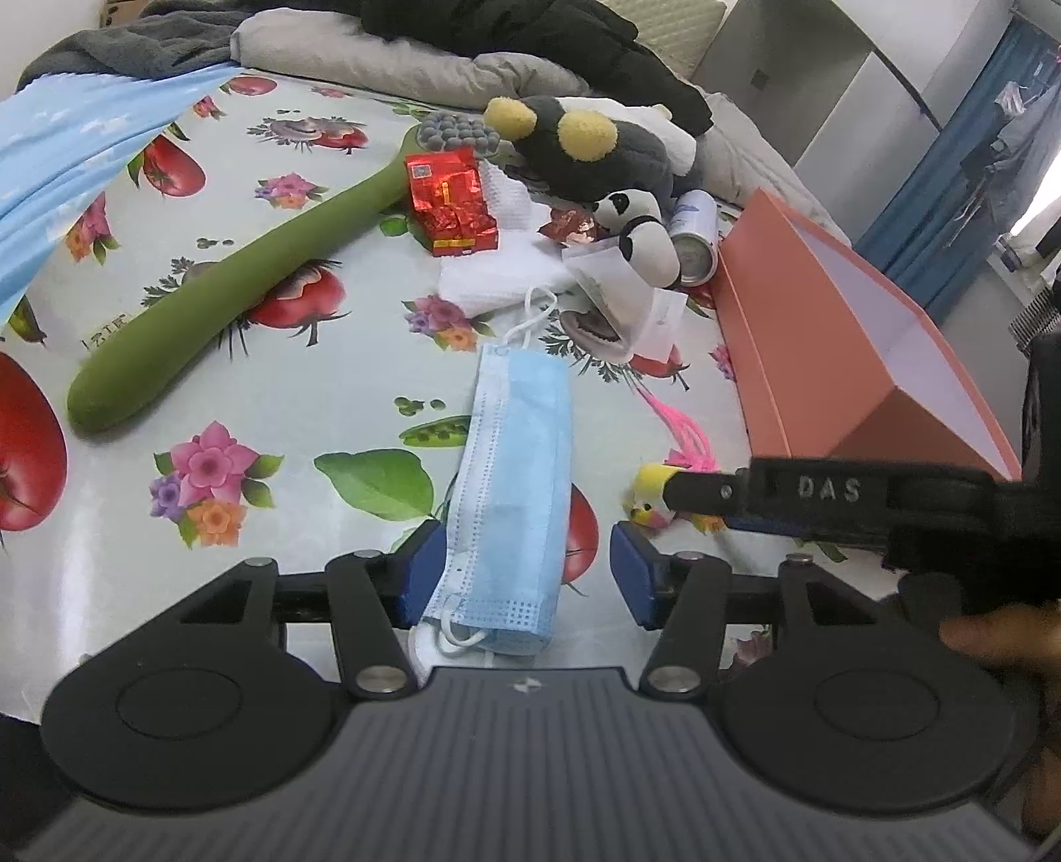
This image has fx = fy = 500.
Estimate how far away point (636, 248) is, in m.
0.401
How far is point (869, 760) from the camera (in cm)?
3.6
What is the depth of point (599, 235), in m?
0.398
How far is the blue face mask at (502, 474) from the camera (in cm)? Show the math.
Physical size ≈ 4.9 cm
Edge pixels: (460, 466), (569, 487)
Apparent size = √((569 - 460)² + (487 - 466)²) = 111 px
Distance from the camera = focal length × physical size / apparent size = 500 × 4.9 / 111 = 22.1 cm
